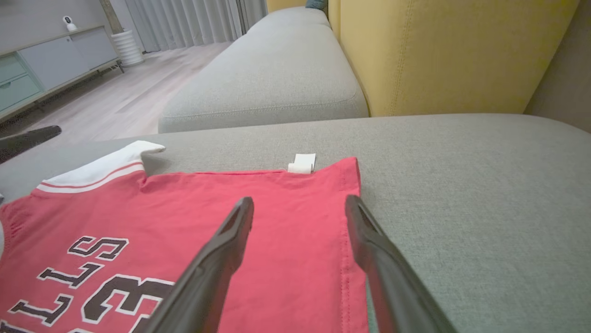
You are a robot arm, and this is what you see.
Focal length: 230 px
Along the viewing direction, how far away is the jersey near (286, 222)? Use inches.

8 in

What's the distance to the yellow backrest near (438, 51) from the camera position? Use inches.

15 in

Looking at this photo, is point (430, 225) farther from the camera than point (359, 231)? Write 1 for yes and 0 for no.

1

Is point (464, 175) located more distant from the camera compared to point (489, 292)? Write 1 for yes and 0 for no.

1

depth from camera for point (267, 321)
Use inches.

6 in

